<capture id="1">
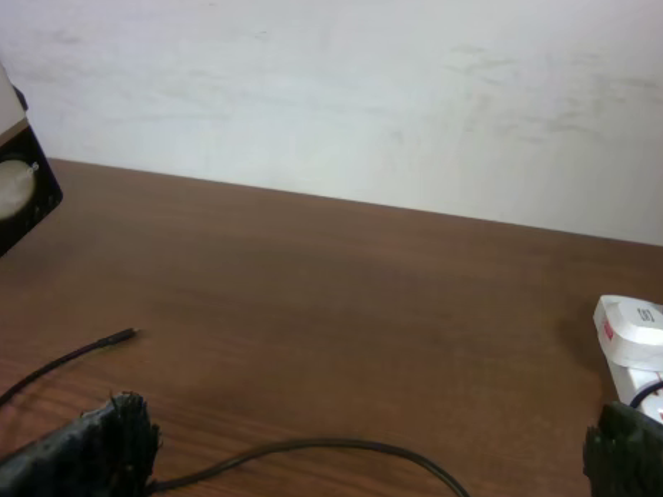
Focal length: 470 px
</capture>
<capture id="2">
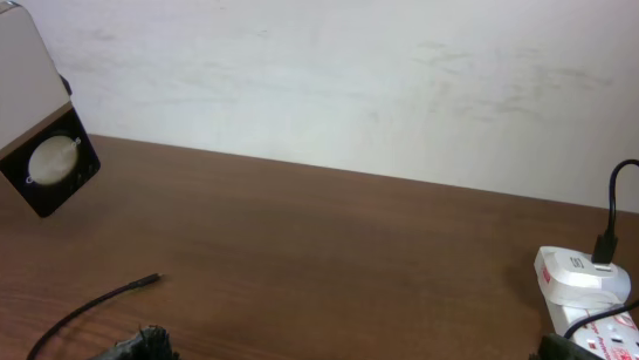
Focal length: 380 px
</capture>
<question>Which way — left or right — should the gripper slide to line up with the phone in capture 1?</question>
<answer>left</answer>
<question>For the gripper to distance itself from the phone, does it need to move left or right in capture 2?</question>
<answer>right</answer>
